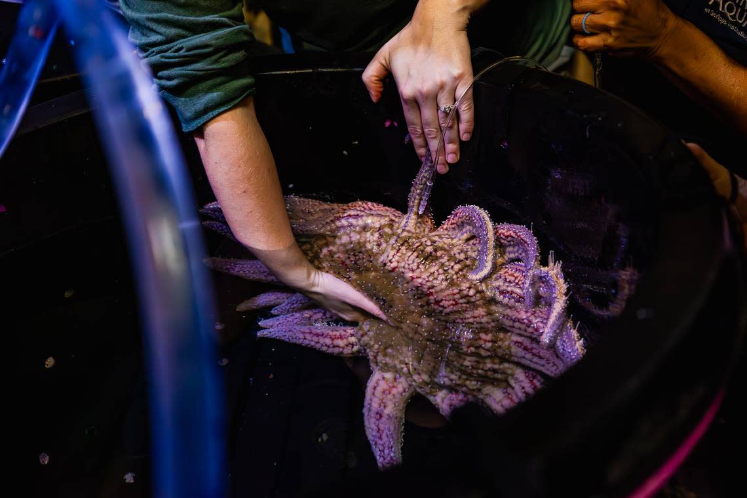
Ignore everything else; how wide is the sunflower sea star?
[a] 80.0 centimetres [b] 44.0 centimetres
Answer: b
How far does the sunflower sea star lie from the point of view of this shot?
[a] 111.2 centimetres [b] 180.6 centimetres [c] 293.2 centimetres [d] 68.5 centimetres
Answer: d
